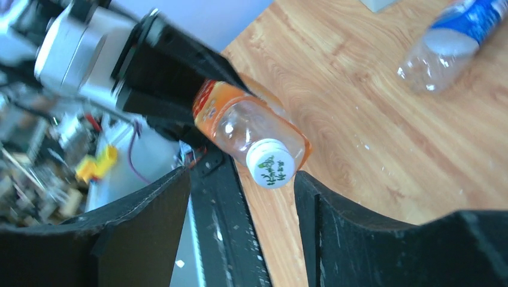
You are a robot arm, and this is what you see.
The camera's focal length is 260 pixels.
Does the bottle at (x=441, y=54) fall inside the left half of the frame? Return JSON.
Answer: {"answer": "no"}
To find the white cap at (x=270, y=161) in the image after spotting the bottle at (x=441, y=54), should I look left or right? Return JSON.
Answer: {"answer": "left"}
